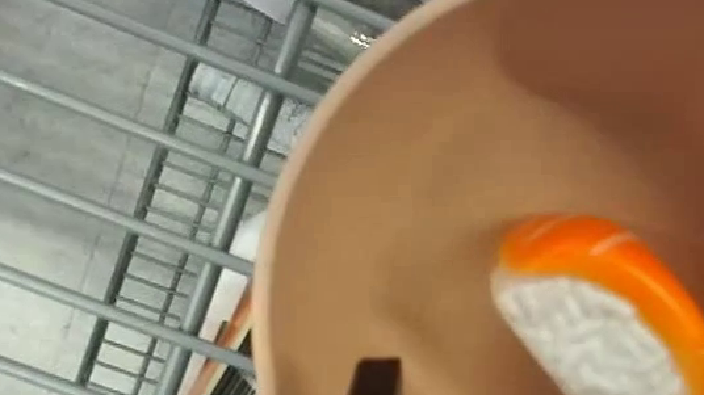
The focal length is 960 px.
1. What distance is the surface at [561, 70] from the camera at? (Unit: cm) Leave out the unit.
17.9
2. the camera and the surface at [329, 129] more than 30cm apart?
No
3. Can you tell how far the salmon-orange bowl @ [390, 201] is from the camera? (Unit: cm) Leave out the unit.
18.9
